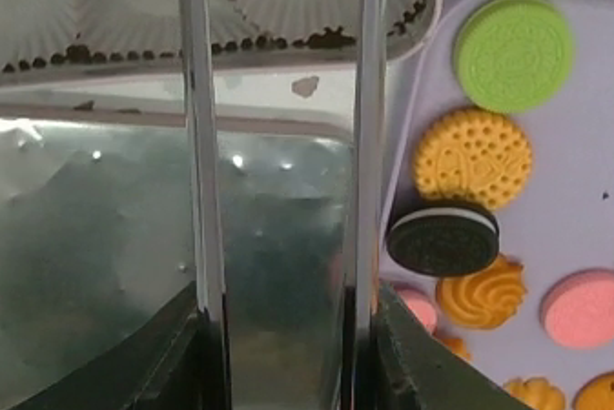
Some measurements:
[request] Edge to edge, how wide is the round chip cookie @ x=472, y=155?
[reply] 4.8 centimeters, roughly.
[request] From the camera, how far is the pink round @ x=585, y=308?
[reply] Its depth is about 33.2 centimeters.
